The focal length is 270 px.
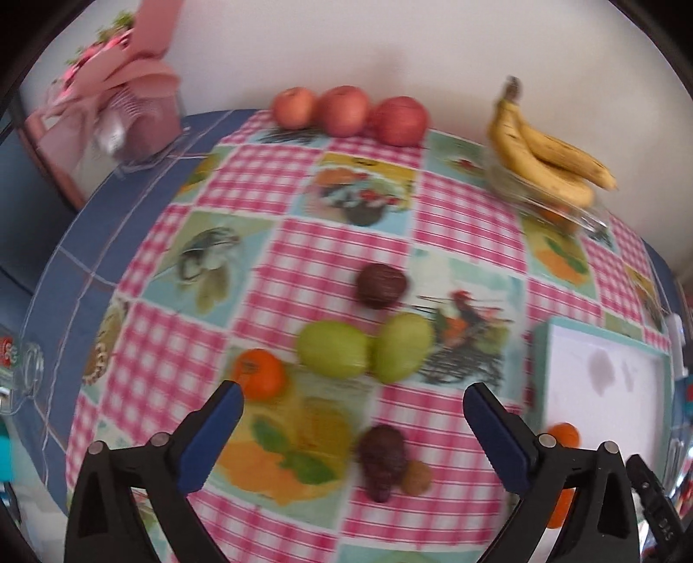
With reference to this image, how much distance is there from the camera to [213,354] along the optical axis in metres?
0.192

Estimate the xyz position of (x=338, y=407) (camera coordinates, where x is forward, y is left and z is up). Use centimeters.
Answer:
(18.0, 0.9, -7.3)

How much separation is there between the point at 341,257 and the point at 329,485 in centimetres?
18.5

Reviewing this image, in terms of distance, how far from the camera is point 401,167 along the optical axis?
28.8cm

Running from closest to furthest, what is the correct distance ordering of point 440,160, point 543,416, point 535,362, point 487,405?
1. point 487,405
2. point 543,416
3. point 535,362
4. point 440,160

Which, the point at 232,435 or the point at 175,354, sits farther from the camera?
the point at 175,354

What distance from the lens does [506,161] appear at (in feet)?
0.729

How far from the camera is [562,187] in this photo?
210mm

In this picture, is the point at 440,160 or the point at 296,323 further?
the point at 440,160

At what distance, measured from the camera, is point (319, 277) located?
0.222 m

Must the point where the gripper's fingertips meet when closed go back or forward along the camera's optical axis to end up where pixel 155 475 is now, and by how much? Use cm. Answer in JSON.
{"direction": "back", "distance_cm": 8.5}

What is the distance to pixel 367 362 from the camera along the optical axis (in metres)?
0.167

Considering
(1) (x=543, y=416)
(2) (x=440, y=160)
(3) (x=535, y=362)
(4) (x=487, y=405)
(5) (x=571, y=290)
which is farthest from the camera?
(2) (x=440, y=160)

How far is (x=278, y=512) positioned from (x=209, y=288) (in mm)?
196

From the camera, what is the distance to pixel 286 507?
14.6cm

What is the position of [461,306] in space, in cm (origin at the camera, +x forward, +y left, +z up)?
(21.4, -9.5, -0.2)

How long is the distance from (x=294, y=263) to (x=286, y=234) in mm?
36

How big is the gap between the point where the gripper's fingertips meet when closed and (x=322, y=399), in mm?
65

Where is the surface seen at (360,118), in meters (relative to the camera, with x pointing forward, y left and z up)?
(0.289, -0.012, 0.245)

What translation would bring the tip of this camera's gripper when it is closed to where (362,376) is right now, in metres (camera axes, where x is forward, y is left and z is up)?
(0.060, -0.009, -0.018)

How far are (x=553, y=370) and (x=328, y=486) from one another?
0.214 m

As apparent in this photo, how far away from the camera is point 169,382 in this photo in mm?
179

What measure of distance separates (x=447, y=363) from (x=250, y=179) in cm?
28.3

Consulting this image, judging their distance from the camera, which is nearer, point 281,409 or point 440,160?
point 281,409

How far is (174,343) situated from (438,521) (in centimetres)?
25.9

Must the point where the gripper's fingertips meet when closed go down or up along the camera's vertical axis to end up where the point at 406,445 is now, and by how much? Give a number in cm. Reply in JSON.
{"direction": "down", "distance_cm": 5.3}

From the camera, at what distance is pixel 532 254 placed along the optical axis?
0.235 metres
